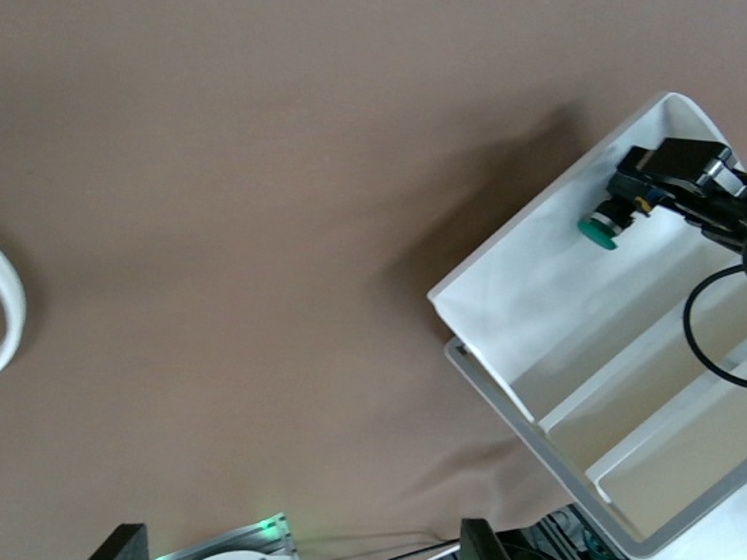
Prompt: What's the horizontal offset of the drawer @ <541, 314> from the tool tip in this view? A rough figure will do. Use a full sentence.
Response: In the left-right direction, the drawer @ <541, 314> is displaced from the claw by 21 centimetres to the right.

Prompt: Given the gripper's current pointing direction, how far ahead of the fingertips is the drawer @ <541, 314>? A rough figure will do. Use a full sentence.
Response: Only counting the approach direction, the drawer @ <541, 314> is forward of the fingertip plane by 37 centimetres.

